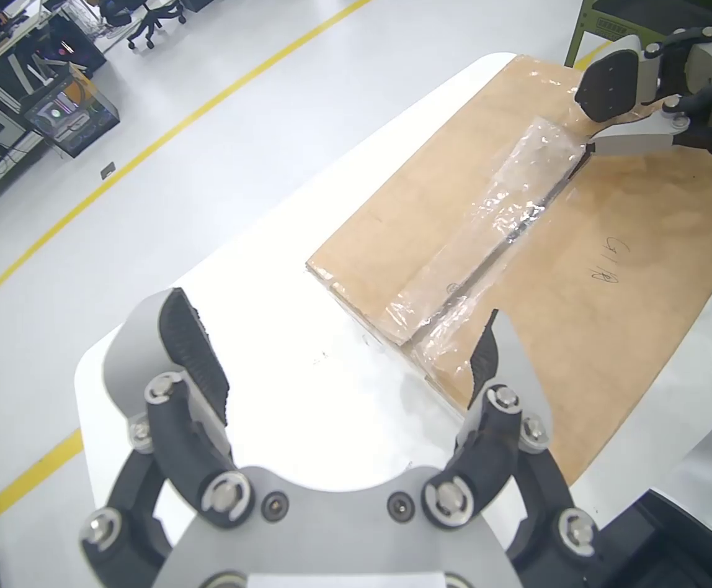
depth to the spot at (128, 292): 1.36 m.
deeper of the spot at (188, 67) and the spot at (552, 159): The spot at (188, 67).
which farther the spot at (219, 33) or the spot at (532, 200): The spot at (219, 33).
the spot at (453, 351) camera range: 0.20 m.
the spot at (575, 385) depth from viewpoint: 0.18 m.
